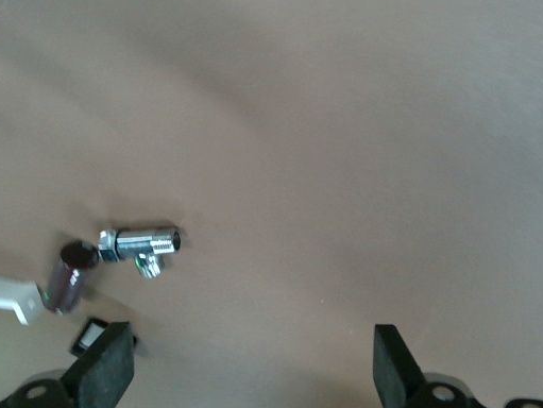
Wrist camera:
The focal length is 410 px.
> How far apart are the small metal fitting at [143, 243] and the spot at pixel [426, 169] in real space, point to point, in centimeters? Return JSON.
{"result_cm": 20.8}
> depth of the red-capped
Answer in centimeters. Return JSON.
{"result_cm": null}
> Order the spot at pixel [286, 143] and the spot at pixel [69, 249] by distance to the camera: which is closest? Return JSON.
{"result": "spot at pixel [286, 143]"}
